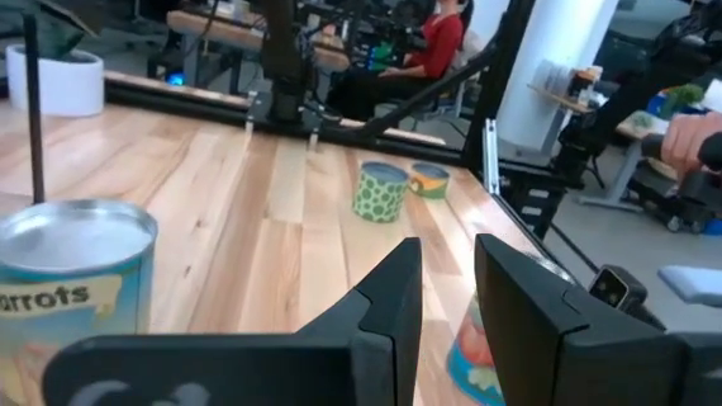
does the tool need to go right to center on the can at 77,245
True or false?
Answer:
false
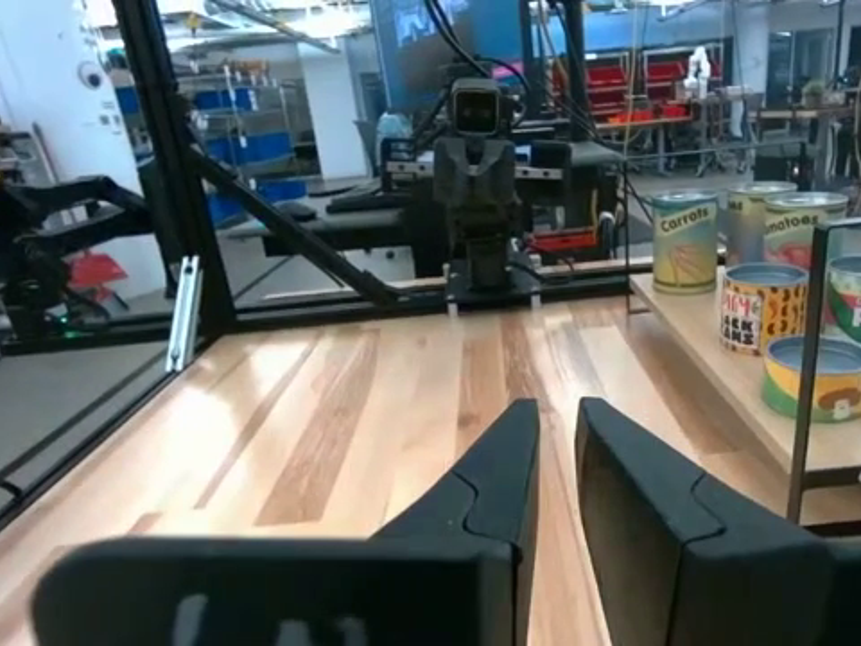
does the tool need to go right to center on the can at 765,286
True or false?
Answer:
true
